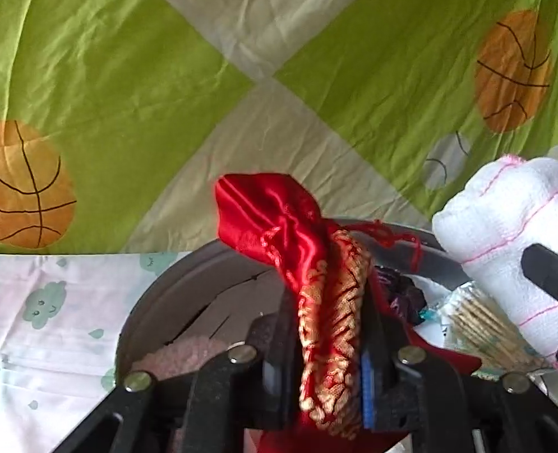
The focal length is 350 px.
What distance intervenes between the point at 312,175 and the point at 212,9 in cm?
18.6

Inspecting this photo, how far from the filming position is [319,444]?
7.6 centimetres

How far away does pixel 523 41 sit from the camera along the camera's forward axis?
28.0 cm

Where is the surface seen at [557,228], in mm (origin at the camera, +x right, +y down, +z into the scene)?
(127, 3, 120)

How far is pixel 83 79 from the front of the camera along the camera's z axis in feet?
0.73

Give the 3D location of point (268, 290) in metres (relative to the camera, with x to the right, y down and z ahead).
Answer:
(-0.009, 0.053, 0.280)

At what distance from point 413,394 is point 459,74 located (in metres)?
0.35

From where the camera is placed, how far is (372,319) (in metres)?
0.09

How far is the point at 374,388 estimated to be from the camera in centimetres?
7.0

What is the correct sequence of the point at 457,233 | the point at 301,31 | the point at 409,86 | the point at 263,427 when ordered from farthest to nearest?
the point at 409,86
the point at 301,31
the point at 457,233
the point at 263,427

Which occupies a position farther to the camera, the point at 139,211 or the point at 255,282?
the point at 139,211

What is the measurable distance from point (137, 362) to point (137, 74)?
20.5 cm

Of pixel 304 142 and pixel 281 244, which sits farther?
pixel 304 142

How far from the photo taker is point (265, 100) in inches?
11.10

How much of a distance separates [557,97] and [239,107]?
0.41 m

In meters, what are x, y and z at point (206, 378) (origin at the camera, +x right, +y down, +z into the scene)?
(-0.018, 0.036, 0.074)

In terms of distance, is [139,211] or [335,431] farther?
[139,211]

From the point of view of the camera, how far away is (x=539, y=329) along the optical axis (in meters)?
0.12

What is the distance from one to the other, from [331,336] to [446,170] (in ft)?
1.09

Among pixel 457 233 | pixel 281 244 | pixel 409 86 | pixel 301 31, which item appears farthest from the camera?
pixel 409 86

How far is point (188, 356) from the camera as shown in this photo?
0.17m

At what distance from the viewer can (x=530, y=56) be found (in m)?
0.29

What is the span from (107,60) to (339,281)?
24.3cm
